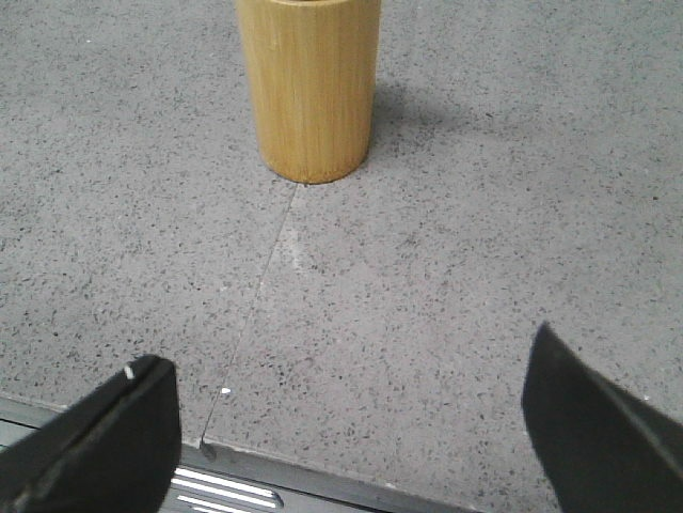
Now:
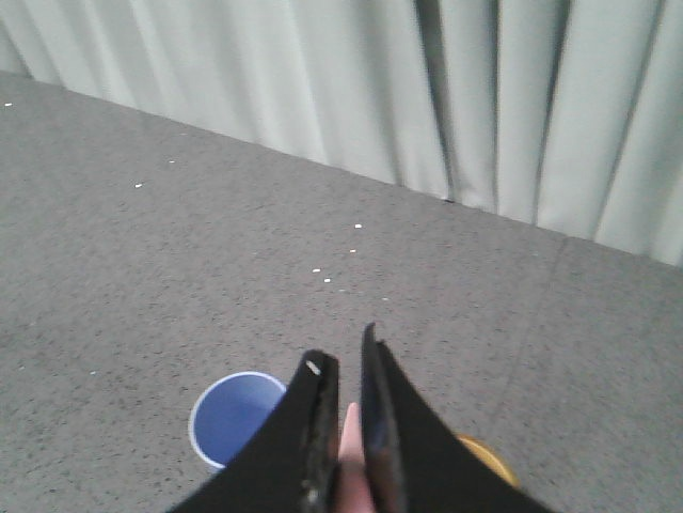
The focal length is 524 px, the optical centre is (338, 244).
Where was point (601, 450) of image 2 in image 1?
[464, 35]
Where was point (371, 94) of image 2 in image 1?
out of view
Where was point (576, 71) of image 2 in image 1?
out of view
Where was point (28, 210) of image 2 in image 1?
out of view
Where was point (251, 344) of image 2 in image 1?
[64, 19]
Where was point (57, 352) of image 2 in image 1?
out of view
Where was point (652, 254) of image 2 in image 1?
out of view
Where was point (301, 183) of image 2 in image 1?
out of view
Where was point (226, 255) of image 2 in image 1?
out of view
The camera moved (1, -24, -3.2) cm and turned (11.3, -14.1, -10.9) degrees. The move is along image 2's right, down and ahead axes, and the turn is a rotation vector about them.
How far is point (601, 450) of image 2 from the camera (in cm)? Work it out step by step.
In image 1: (464, 35)
Lens distortion: small
Corrected for the turn = (464, 35) rotated by (-11.3, 14.1, 10.9) degrees = (631, 173)
Disparity in y = 173 − 450 = -277 px
Pixels from centre = 173 − 244 = -71 px
Depth = (focal length × move down − pixels from centre × move ahead) / disparity = (524 × (-24) − (-71) × (-3.2)) / (-277) = (-12576 − 227.2) / (-277) = -12803.2 / (-277) = 46.2 cm
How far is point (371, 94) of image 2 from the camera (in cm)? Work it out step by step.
In image 1: out of view, so can't triangulate
Depth ≈ 67.2 cm
